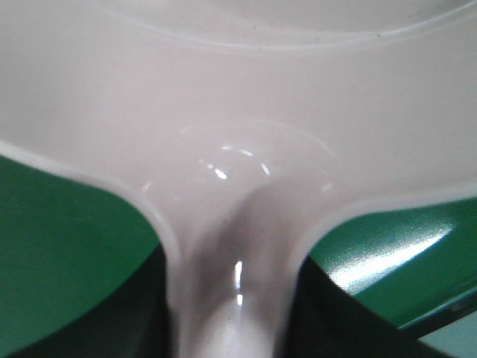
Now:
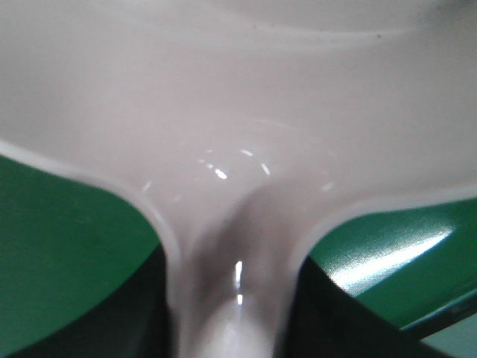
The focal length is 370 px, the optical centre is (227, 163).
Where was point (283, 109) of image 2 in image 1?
[284, 111]
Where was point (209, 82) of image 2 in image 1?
[210, 85]
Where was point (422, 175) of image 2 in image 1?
[422, 177]
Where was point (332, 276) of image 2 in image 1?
[331, 274]
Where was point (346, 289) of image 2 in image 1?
[346, 287]
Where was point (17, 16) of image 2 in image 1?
[20, 20]
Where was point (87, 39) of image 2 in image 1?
[89, 43]
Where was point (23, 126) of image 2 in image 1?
[26, 129]
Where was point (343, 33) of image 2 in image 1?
[344, 36]
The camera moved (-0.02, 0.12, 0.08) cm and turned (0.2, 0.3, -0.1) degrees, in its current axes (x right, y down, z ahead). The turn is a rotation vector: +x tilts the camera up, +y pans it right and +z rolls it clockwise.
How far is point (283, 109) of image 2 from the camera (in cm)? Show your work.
Same point in image 1: (284, 111)
Lens distortion: small
Without the rotation = (284, 111) rotated by (-0.2, -0.3, 0.1) degrees = (282, 112)
Shift in y = 112 - 109 = 3 px, too small to triangulate
Estimated depth ≈ 12.3 cm
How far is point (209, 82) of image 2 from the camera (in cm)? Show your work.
Same point in image 1: (210, 85)
Lens distortion: small
Without the rotation = (210, 85) rotated by (-0.2, -0.3, 0.1) degrees = (208, 86)
Shift in y = 86 - 82 = 4 px, too small to triangulate
Estimated depth ≈ 12.5 cm
